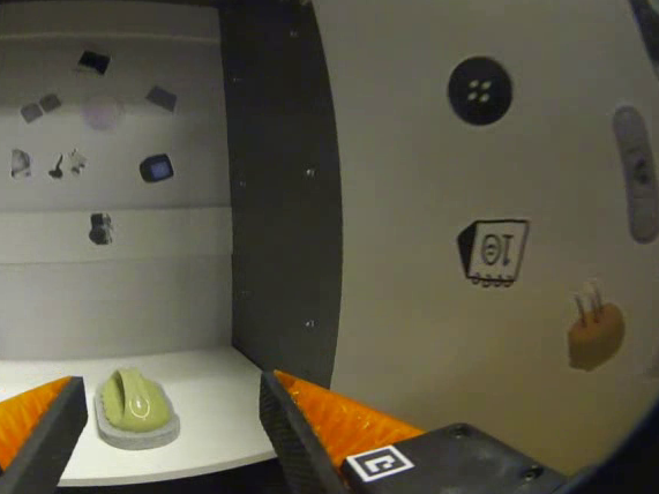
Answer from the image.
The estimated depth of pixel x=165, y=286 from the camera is 47.3 centimeters.
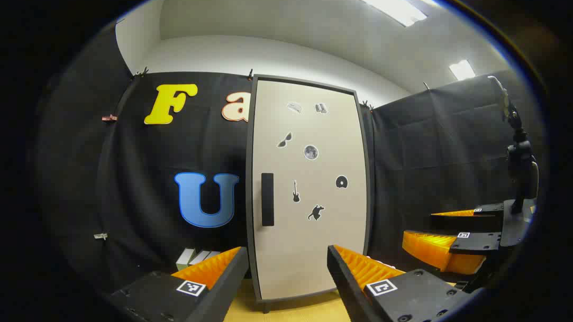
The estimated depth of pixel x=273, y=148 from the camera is 46.0 centimeters.
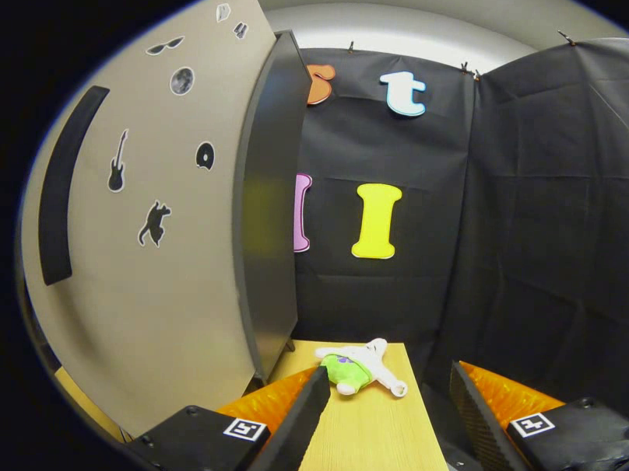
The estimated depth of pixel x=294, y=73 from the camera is 48.2 centimeters.
